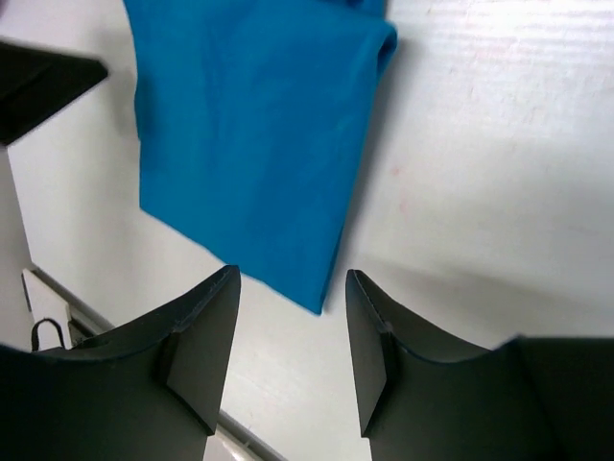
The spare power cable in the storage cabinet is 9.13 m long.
Compared to the point located at [250, 144], how much farther from the lens is the spot at [171, 244] (inches)? The spot at [171, 244] is more remote from the camera than the point located at [250, 144] by 4.7 inches.
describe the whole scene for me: A piece of blue cloth lies partly folded on a pale, smooth surface, with two black gripper fingers reaching in from the bottom of the frame. Another dark, pointed shape comes in from the upper left. Along the lower left there's an edge with a dark strip and a small black loop beside it.
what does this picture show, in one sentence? A wrist-camera view of black gripper fingers close to a blue cloth on a light surface.
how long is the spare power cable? The spare power cable is 9.13 m long.
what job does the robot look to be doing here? It looks like it's handling or folding a cloth.
